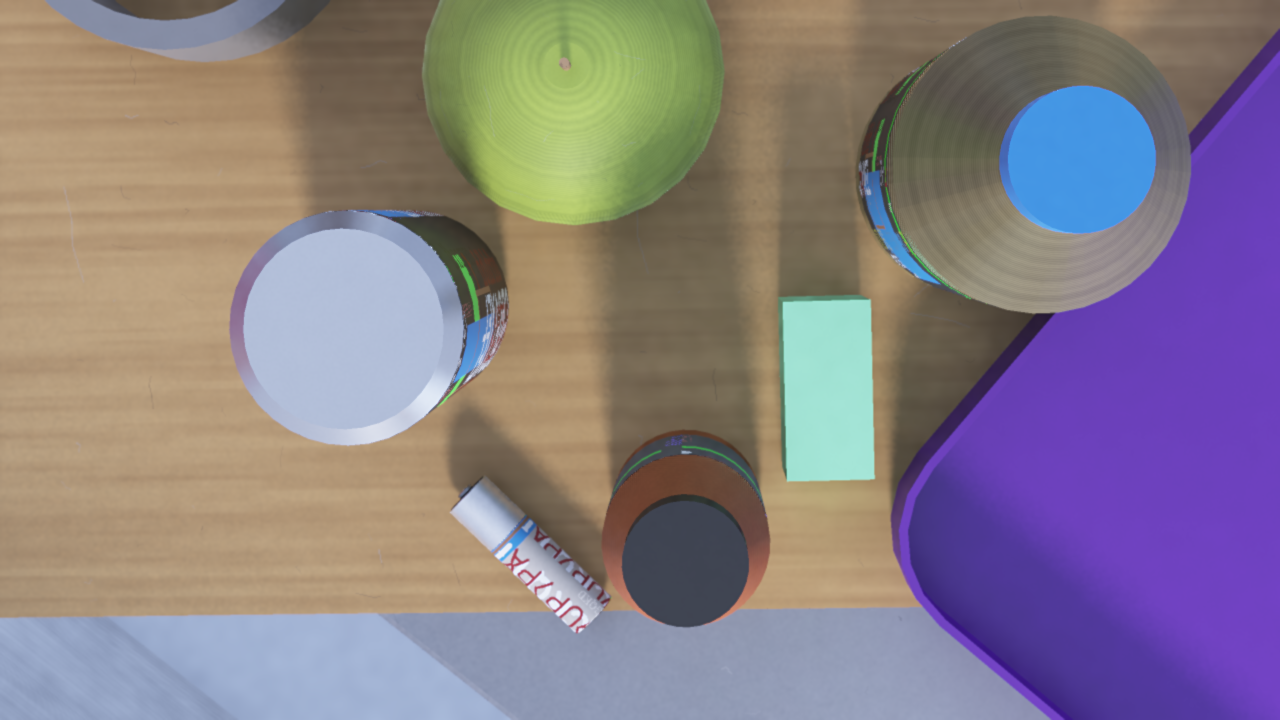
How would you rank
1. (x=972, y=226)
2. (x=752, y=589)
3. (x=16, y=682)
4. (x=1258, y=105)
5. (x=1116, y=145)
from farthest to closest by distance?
(x=16, y=682) → (x=1258, y=105) → (x=752, y=589) → (x=972, y=226) → (x=1116, y=145)

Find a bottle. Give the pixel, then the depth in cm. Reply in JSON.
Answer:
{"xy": [686, 529], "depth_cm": 53.0}

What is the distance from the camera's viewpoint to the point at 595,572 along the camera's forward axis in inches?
25.30

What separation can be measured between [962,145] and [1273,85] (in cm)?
17.3

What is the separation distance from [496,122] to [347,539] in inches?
5.62

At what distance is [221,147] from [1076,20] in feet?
0.83

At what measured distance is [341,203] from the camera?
2.092 ft

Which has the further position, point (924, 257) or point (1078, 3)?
point (1078, 3)

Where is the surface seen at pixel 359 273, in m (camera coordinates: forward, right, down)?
(0.504, -0.063, -0.019)

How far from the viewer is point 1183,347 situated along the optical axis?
0.63 metres

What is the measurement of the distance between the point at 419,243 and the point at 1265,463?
0.26 metres

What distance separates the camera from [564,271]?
0.64 metres

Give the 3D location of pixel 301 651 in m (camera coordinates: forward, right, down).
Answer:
(1.448, -0.217, 0.187)

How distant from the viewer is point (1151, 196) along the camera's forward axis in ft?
1.62

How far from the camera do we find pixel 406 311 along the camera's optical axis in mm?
505

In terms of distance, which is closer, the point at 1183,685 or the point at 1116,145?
the point at 1116,145

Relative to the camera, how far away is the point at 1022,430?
0.63 meters

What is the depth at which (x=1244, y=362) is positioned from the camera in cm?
63.1
